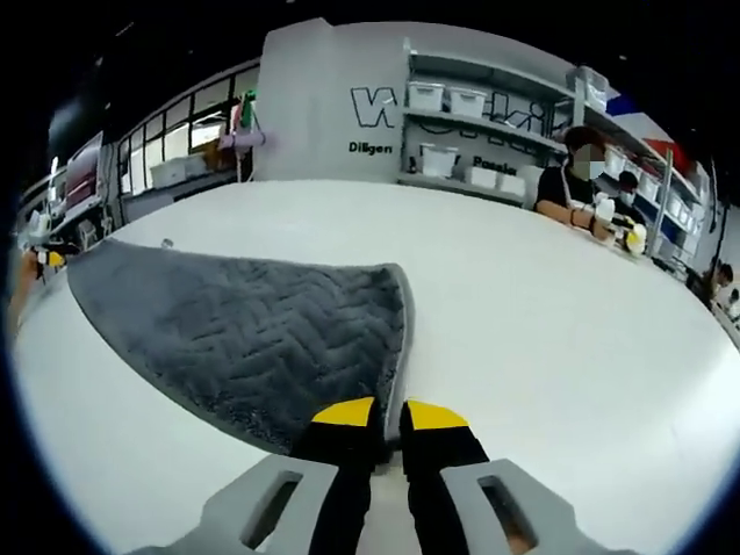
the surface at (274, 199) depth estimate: 61cm.
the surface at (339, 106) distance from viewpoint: 217cm.
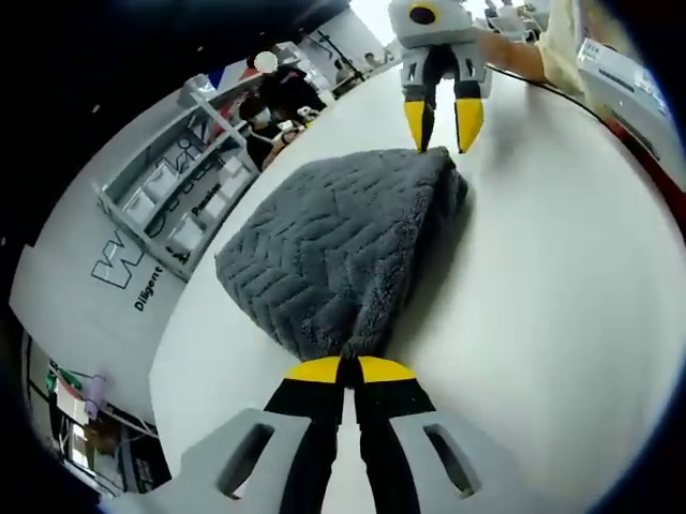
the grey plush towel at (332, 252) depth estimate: 15cm.
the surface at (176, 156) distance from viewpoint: 207cm.
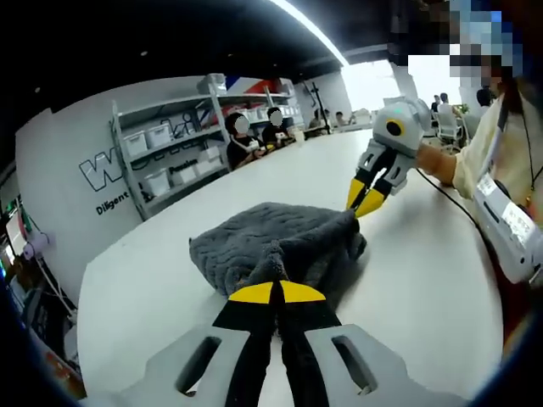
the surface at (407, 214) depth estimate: 27cm.
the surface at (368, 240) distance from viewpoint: 25cm.
